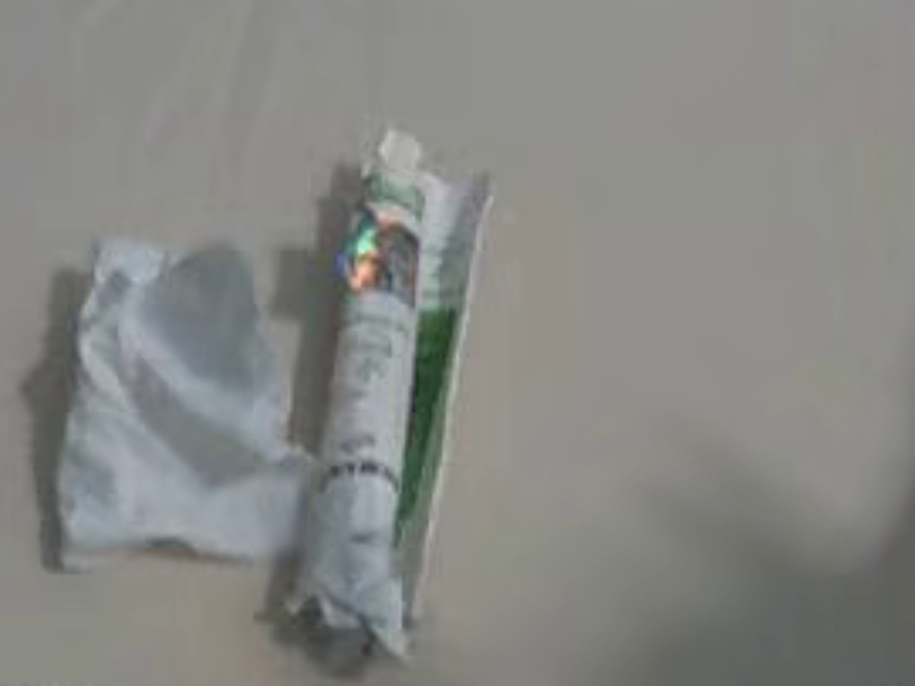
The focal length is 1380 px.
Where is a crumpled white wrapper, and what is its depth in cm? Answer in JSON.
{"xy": [160, 407], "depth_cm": 32.7}
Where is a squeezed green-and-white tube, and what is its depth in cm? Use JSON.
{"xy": [383, 427], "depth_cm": 32.8}
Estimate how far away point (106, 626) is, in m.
0.296
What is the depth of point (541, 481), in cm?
32.5
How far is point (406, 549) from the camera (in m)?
0.309
